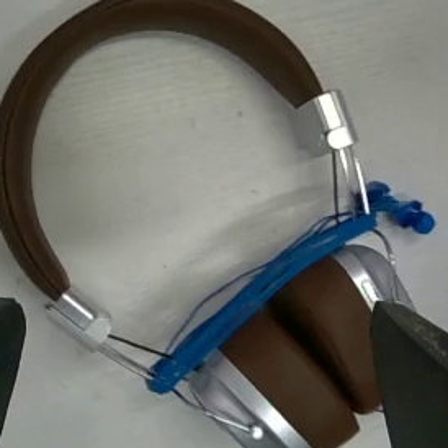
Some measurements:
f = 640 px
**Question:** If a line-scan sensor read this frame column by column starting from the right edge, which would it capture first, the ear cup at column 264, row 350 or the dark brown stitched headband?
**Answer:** The ear cup

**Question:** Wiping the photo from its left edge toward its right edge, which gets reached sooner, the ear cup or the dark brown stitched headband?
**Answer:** The dark brown stitched headband

